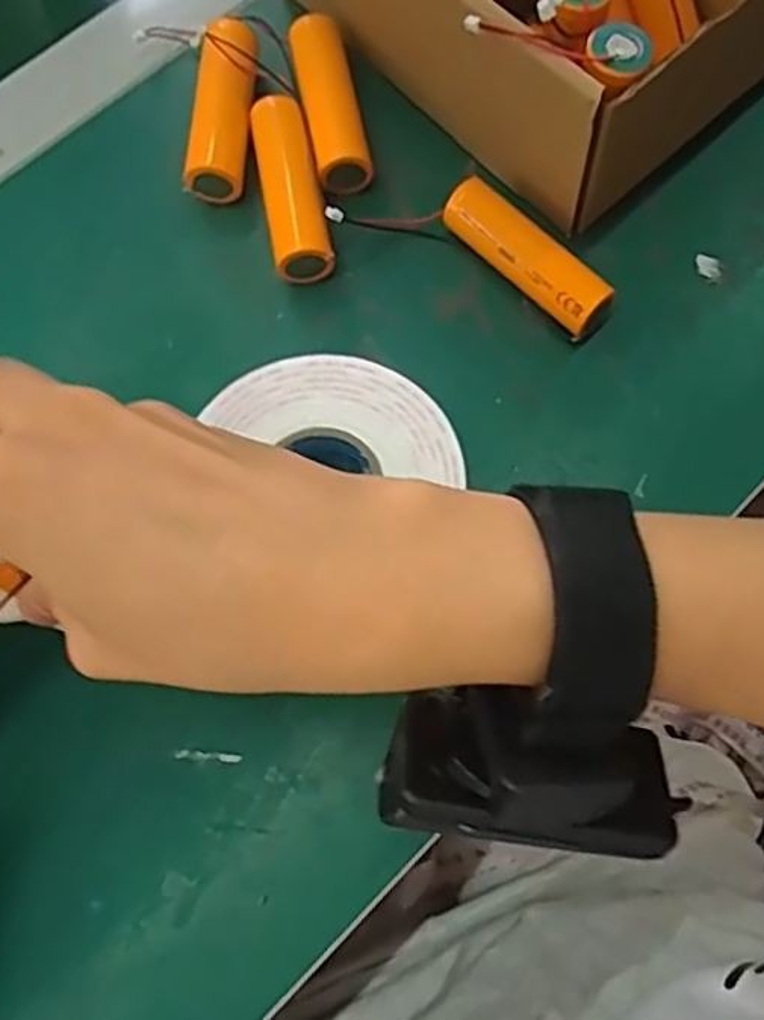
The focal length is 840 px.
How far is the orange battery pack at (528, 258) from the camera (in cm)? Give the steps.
Edges: (452, 191), (600, 320)
Actual span ≈ 7.5 cm
Span in pixels = √((600 − 452)² + (320 − 191)²) = 196 px
Depth = focal length × actual span ÷ span in pixels = 840 × 7.5 ÷ 196 = 32.1 cm
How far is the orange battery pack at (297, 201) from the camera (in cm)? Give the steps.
Edges: (269, 95), (309, 283)
Actual span ≈ 7.5 cm
Span in pixels = √((309 − 269)² + (283 − 95)²) = 192 px
Depth = focal length × actual span ÷ span in pixels = 840 × 7.5 ÷ 192 = 32.8 cm
